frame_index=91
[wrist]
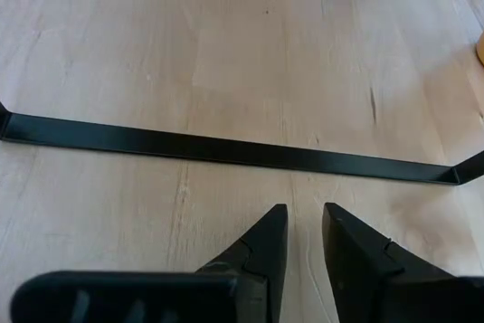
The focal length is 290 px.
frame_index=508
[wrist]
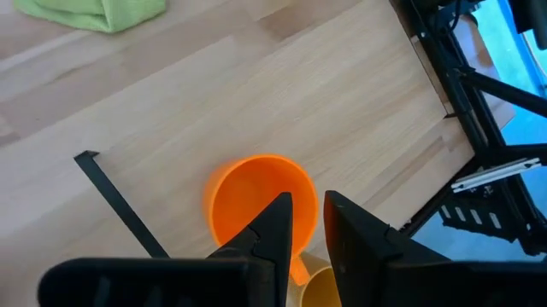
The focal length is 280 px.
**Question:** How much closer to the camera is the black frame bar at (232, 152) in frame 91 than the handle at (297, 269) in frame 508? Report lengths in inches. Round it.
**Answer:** 4 in.

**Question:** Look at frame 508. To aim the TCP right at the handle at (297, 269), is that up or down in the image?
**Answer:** Down.

